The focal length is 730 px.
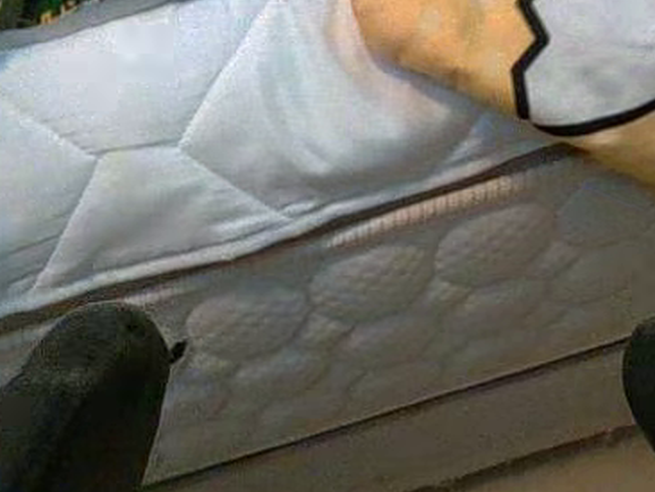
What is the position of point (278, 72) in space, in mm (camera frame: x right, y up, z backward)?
(-22, 78, -335)

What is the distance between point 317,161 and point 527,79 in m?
0.099

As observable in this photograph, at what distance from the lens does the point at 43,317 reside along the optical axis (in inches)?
13.97

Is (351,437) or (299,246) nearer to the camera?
(299,246)

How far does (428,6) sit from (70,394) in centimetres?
27.8

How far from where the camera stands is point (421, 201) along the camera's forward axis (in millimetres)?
364

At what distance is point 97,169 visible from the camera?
332 millimetres

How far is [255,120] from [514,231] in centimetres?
15.3

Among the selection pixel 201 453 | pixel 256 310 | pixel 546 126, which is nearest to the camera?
pixel 546 126

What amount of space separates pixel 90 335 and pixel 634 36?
0.291 meters

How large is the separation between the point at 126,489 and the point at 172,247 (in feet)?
0.873

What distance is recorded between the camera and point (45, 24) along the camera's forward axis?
341 mm

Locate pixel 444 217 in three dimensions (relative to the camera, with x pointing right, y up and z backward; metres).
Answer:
(0.059, 0.014, -0.371)

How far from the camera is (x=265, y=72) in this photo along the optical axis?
335mm

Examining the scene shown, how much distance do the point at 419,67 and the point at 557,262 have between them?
0.162m

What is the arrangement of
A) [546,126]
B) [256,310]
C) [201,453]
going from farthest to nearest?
[201,453], [256,310], [546,126]

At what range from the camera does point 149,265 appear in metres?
0.348

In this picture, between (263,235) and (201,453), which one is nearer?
(263,235)

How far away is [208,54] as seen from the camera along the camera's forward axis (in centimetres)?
33.8

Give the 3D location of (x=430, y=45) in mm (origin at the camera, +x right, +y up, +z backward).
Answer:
(44, 85, -316)

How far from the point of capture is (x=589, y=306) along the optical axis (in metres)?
0.473

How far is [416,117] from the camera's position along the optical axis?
0.337 m

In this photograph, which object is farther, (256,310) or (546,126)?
(256,310)
